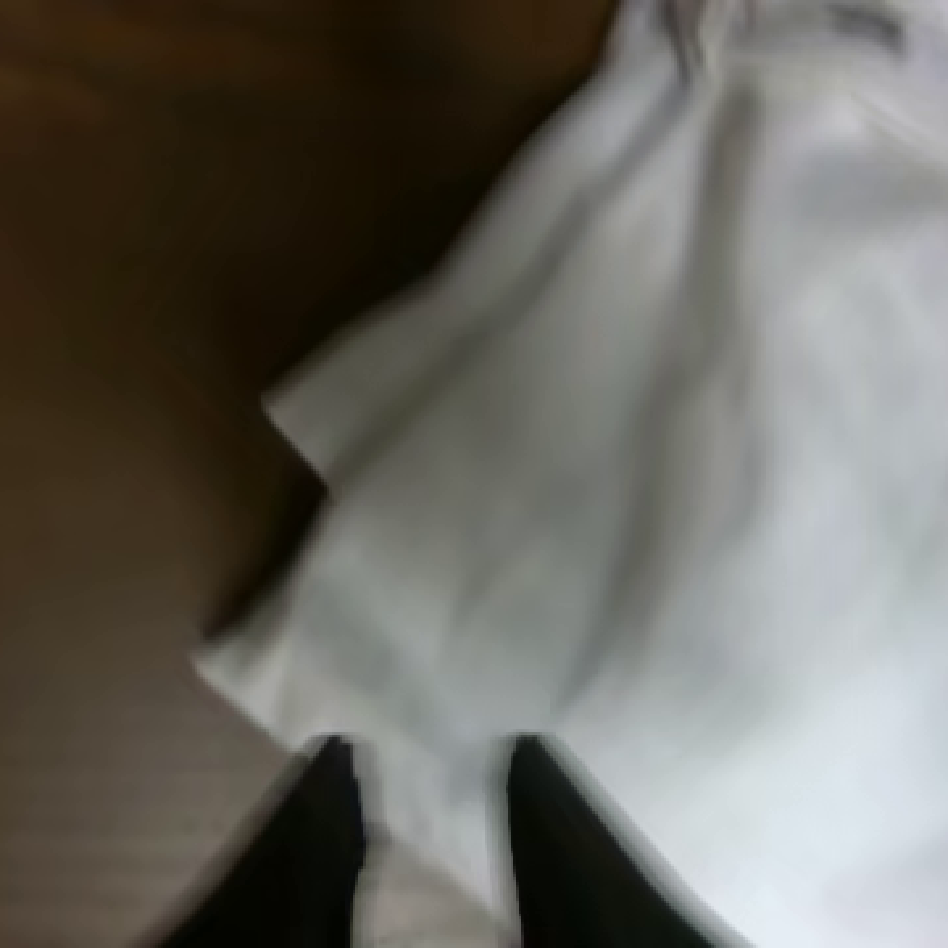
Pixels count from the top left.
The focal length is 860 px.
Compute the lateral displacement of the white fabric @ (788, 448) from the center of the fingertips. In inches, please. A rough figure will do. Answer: 3in right
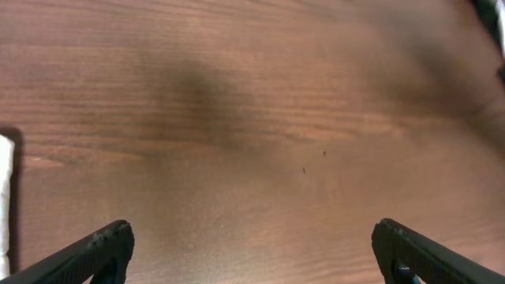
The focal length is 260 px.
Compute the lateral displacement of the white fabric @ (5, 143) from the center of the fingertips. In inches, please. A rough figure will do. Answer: 9in left
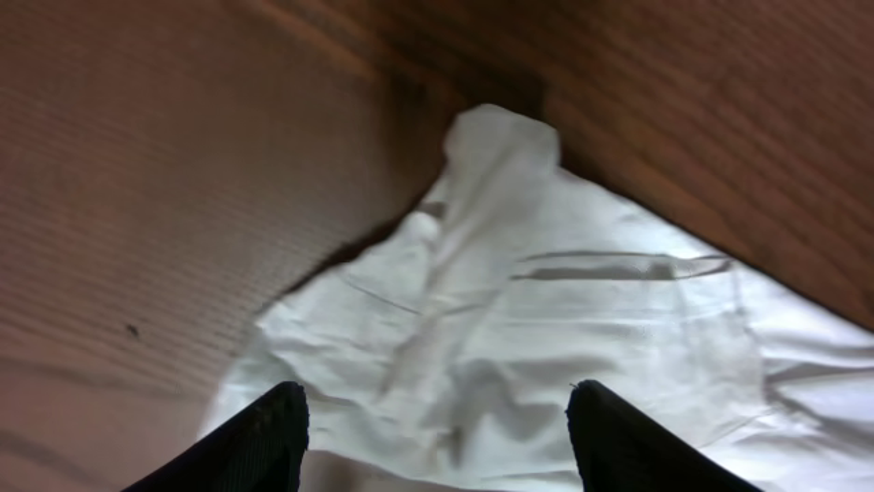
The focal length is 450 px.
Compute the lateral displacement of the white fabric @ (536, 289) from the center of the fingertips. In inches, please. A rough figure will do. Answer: 2in right
